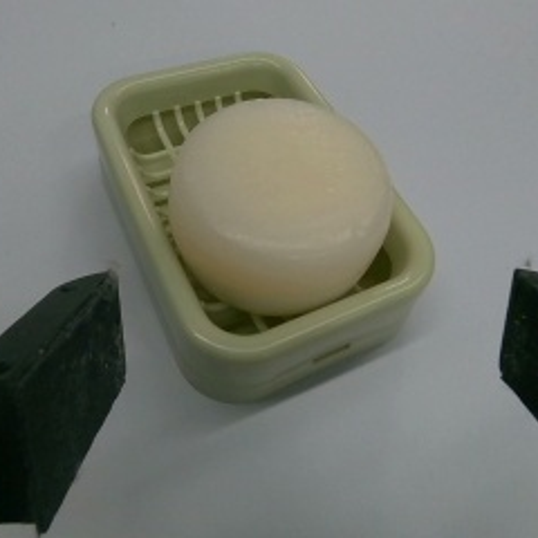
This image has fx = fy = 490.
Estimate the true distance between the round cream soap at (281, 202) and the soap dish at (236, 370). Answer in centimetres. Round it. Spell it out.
Five centimetres.
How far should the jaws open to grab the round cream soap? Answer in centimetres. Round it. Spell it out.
Six centimetres.
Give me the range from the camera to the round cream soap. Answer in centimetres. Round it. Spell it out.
Fourteen centimetres.
